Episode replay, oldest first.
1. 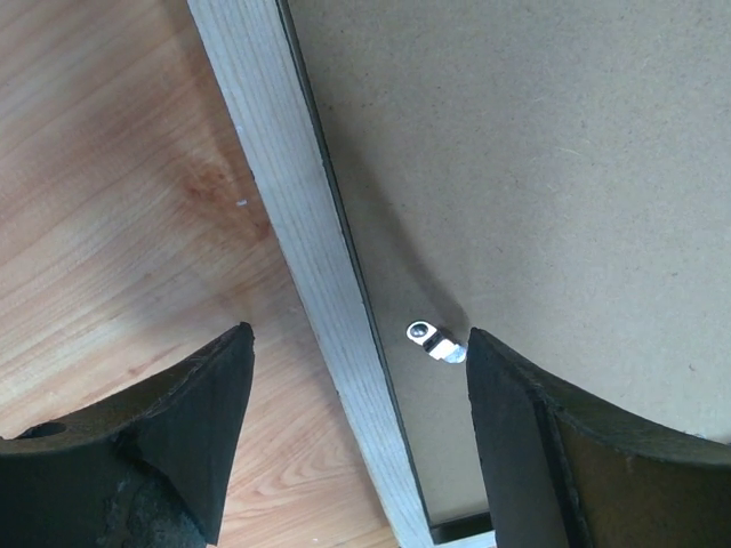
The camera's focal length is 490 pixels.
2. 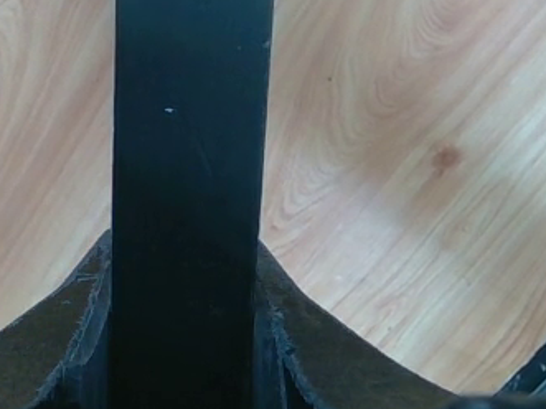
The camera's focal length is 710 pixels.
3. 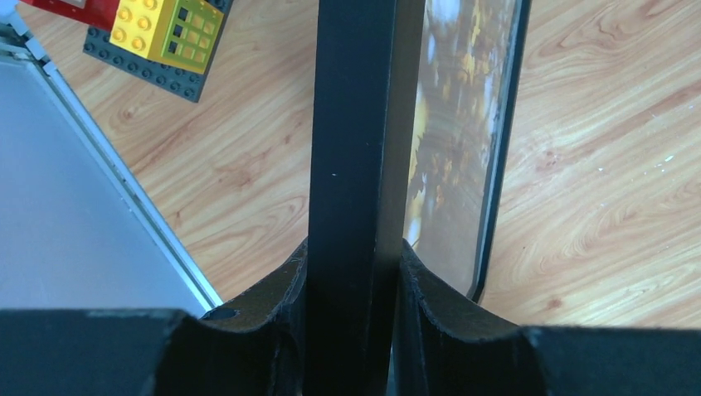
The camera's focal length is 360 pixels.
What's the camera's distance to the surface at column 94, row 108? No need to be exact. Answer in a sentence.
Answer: The scene depth at the surface at column 94, row 108 is 40 centimeters.
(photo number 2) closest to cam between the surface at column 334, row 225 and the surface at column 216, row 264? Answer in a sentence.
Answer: Depth-wise, of the surface at column 334, row 225 and the surface at column 216, row 264, the nearer is the surface at column 216, row 264.
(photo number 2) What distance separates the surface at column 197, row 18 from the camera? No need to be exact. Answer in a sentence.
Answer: The photo places the surface at column 197, row 18 at a depth of 8 centimeters.
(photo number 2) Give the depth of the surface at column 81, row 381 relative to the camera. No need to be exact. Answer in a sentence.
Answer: The estimated depth of the surface at column 81, row 381 from the camera is 7 centimeters.
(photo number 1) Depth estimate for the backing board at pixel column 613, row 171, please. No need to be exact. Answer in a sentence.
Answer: As far as I can tell, the backing board at pixel column 613, row 171 is 13 centimeters from the camera.
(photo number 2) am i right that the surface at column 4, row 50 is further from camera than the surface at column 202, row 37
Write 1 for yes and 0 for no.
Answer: 1
